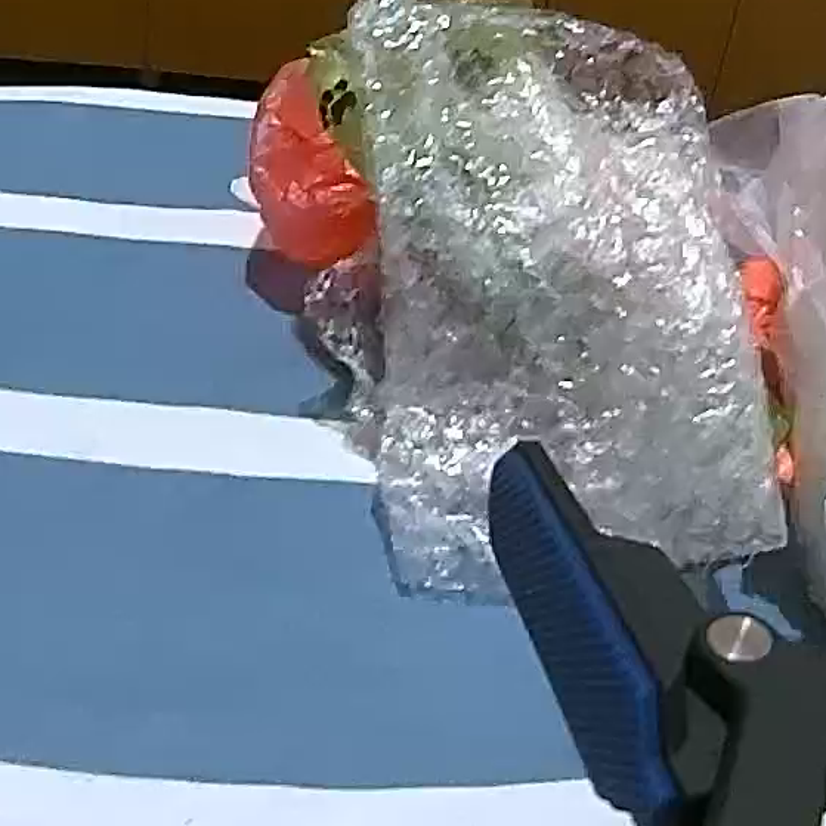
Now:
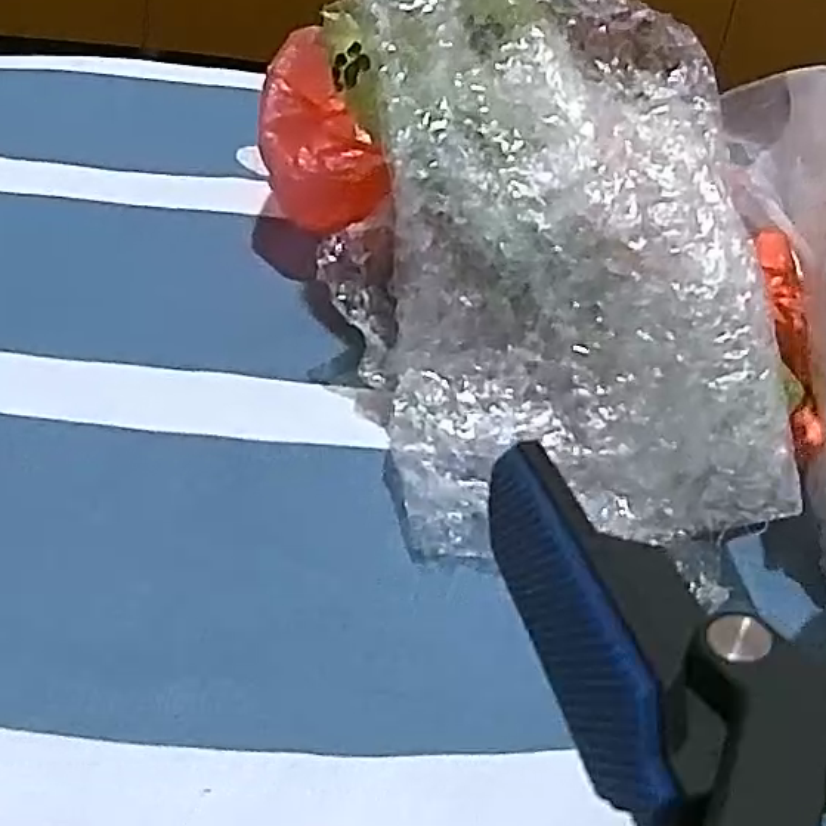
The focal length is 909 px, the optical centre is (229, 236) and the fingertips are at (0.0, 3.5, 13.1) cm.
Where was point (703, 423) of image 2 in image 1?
[688, 456]
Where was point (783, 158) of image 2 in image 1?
[772, 185]
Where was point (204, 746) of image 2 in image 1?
[200, 779]
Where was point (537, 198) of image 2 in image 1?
[522, 234]
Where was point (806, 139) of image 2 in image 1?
[793, 167]
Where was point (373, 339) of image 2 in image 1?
[361, 374]
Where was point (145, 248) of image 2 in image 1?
[138, 283]
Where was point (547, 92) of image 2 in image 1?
[533, 127]
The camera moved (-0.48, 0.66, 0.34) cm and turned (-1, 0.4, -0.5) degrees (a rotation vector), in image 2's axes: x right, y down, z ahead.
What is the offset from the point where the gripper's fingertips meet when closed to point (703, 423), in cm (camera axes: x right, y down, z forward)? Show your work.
In image 1: (688, 456)
Lens distortion: significant, but it mostly cancels in the depth
Without the rotation = (688, 456) rotated by (1, -0.4, 0.5) degrees = (676, 442)
Parallax in x = 676 − 703 = -27 px
Pixels from centre = 676 − 229 = 447 px
Depth = (focal length × move right − pixels from centre × move ahead) / parallax = (909 × (-0.48) − 447 × 0.34) / (-27) = (-436.32 − 151.98) / (-27) = -588.3 / (-27) = 21.8 cm
Right of the camera ≈ 12.8 cm
Down from the camera ≈ 5.1 cm
Offset = (right, down, depth) − fingertips = (12.8, 5.1, 21.8) − (0.0, 3.5, 13.1) = (12.8, 1.6, 8.7) cm
Between the fingers? no
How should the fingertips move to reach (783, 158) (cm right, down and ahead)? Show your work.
In image 1: (772, 185)
Lens distortion: too large to triangulate
Depth ≈ 27.3 cm
Right of the camera ≈ 19.3 cm
Down from the camera ≈ -2.7 cm
Offset = (right, down, depth) − fingertips = (19.3, -2.7, 27.3) − (0.0, 3.5, 13.1) = (19.3, -6.2, 14.2) cm
Between the fingers? no
